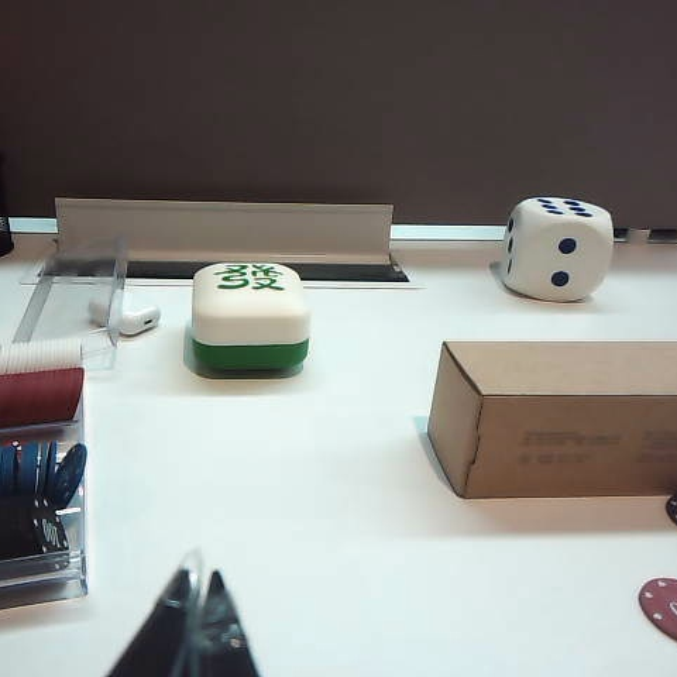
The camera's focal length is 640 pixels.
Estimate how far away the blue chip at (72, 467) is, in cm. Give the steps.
Actual size ≈ 3.3 cm
Edges: (52, 505), (84, 447)
Apparent size = √((84 − 52)² + (505 − 447)²) = 66 px
Depth = focal length × actual size ÷ apparent size = 640 × 3.3 ÷ 66 = 32.0 cm
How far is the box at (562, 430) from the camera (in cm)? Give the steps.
Actual size ≈ 8.8 cm
Edges: (562, 343), (562, 495)
Apparent size = 495 − 343 = 152 px
Depth = focal length × actual size ÷ apparent size = 640 × 8.8 ÷ 152 = 37.1 cm
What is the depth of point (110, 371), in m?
0.473
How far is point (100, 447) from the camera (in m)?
0.391
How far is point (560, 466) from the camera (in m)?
0.354
